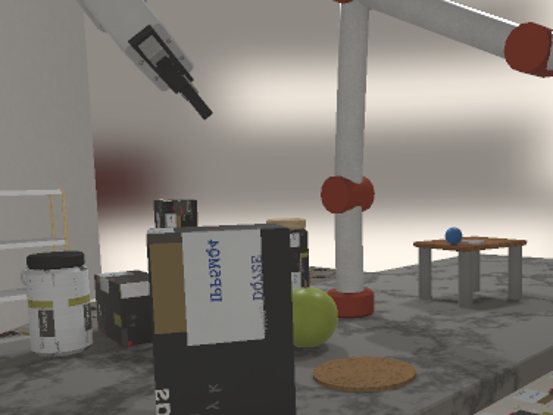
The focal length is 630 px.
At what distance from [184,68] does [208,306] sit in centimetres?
25.5

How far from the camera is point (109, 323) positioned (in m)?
0.820

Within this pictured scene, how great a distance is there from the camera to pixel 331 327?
2.325 ft

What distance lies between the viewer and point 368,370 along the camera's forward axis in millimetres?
611

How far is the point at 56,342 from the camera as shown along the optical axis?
0.740 m

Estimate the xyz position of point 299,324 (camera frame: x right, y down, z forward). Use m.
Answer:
(0.026, 0.132, 0.696)

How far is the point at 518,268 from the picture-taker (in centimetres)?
95.0

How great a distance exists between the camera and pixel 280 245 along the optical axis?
0.462m

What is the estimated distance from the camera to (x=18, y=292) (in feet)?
7.854

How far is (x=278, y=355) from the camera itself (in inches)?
18.28

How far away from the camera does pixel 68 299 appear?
745mm

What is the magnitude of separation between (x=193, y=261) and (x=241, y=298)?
0.044 metres

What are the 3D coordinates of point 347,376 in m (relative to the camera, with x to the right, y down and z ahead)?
(0.070, 0.165, 0.596)

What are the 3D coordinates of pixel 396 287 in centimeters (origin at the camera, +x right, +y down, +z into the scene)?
(21.8, 14.7, 110.9)
